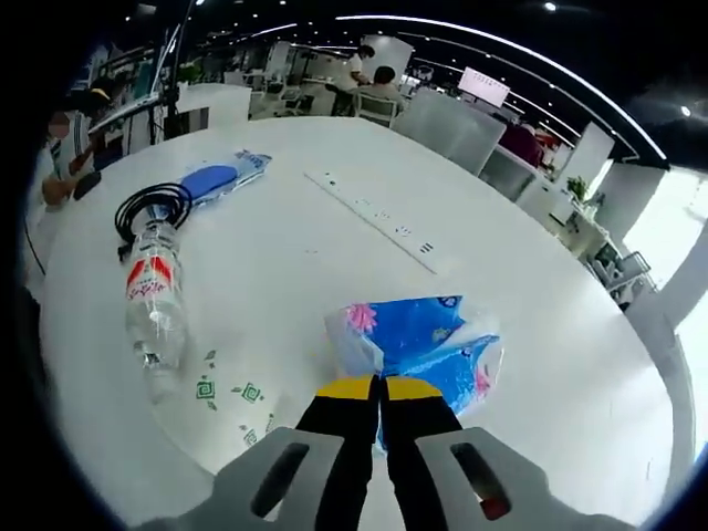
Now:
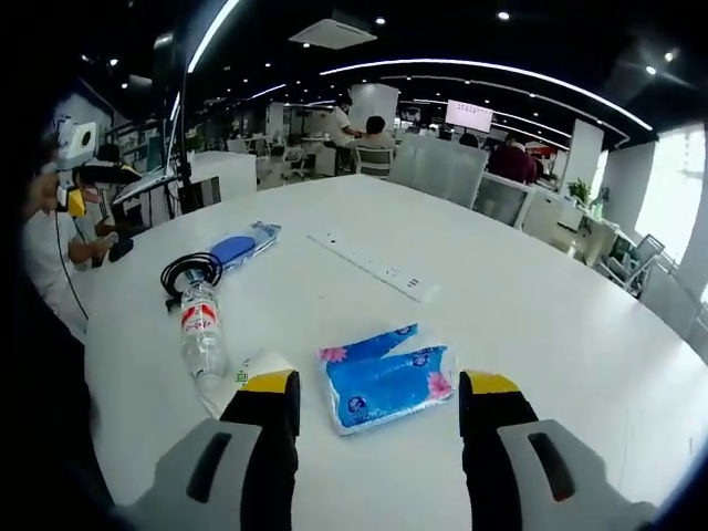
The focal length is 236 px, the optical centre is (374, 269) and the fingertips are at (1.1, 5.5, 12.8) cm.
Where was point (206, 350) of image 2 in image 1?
[157, 329]
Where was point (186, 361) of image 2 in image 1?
[130, 333]
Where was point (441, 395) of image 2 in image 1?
[479, 394]
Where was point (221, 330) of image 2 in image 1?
[179, 294]
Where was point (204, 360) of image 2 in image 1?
[154, 343]
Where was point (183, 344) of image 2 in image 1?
[126, 312]
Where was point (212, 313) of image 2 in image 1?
[168, 270]
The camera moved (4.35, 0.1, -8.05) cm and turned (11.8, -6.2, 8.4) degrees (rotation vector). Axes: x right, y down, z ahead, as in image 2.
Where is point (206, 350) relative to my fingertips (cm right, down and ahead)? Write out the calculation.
Same point in image 1: (157, 329)
Lens distortion: significant, but it mostly cancels in the depth
Corrected for the turn = (157, 329) rotated by (-11.8, 6.2, -8.4) degrees = (198, 407)
Shift in y = 407 - 350 = 57 px
Pixels from centre = 407 - 269 = 138 px
Depth = (focal length × move down - pixels from centre × move ahead) / shift = (236 × 0.1 - 138 × (-8.05)) / 57 = (23.6 - (-1110.9)) / 57 = 1134.5 / 57 = 19.9 cm
Right of the camera ≈ -18.5 cm
Down from the camera ≈ 8.8 cm
Offset = (right, down, depth) - fingertips = (-18.5, 8.8, 19.9) - (1.1, 5.5, 12.8) = (-19.6, 3.3, 7.1) cm
If I closed now, would that point be between the fingertips? no
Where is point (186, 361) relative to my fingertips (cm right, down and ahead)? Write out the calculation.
Same point in image 1: (130, 333)
Lens distortion: too large to triangulate
Depth ≈ 18.4 cm
Right of the camera ≈ -20.9 cm
Down from the camera ≈ 10.1 cm
Offset = (right, down, depth) - fingertips = (-20.9, 10.1, 18.4) - (1.1, 5.5, 12.8) = (-22.0, 4.6, 5.6) cm
If I closed now, would that point be between the fingertips? no
